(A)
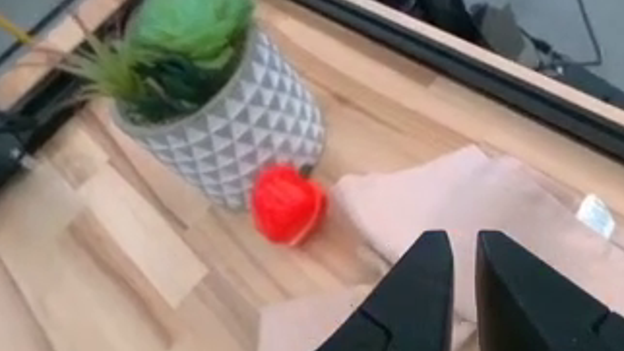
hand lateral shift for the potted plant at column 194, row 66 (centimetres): 16.2 left
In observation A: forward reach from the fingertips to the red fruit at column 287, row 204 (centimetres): 34.0
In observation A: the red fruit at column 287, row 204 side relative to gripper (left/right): left
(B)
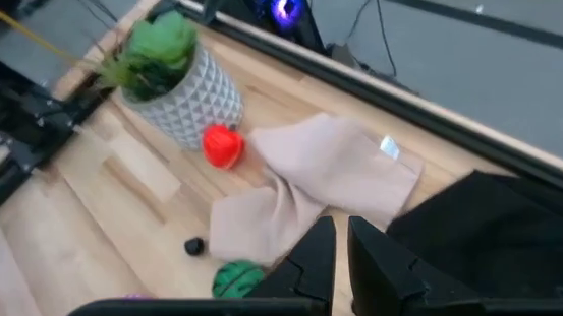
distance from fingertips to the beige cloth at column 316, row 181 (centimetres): 28.7
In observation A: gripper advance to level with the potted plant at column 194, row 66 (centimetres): 34.3
